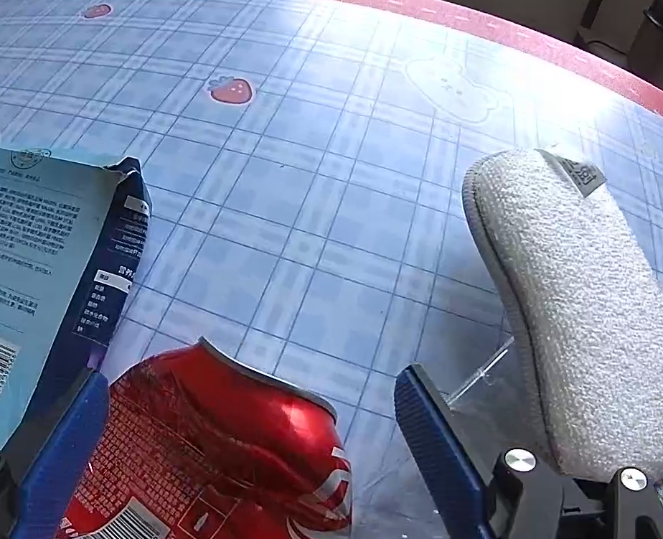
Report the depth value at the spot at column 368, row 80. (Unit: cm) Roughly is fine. 26 cm or so.
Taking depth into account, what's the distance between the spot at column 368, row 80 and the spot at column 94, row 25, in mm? That's roughly 227 mm.
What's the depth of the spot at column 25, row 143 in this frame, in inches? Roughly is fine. 8 in, roughly.
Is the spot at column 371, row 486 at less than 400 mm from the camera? Yes.
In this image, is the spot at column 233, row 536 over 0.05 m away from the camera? Yes.
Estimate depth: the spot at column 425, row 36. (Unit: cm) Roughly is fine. I'd estimate 29 cm.
